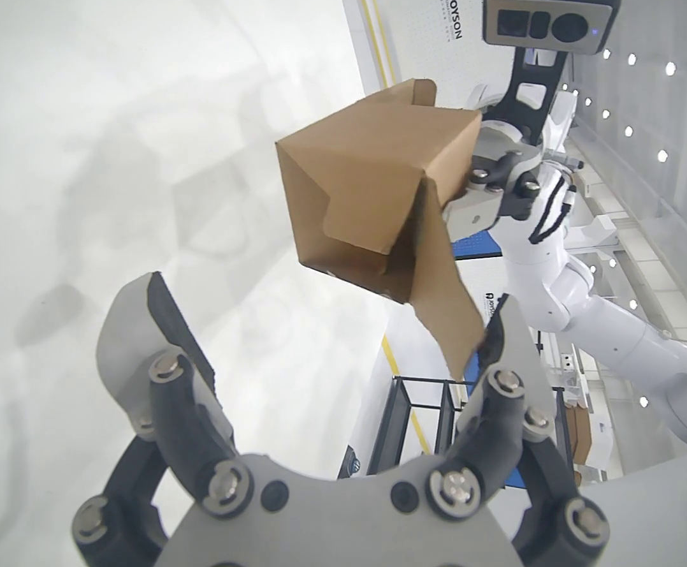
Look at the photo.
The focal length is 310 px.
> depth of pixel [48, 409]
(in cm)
13.8cm or so.
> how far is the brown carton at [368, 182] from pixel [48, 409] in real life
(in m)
About 0.186m, straight-line.
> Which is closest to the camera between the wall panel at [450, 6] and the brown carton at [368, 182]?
Pretty sure it's the brown carton.
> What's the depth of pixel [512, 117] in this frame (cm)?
Around 23.2cm.
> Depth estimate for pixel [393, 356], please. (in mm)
I'd estimate 2422mm.
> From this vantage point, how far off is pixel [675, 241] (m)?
The depth is 4.092m.
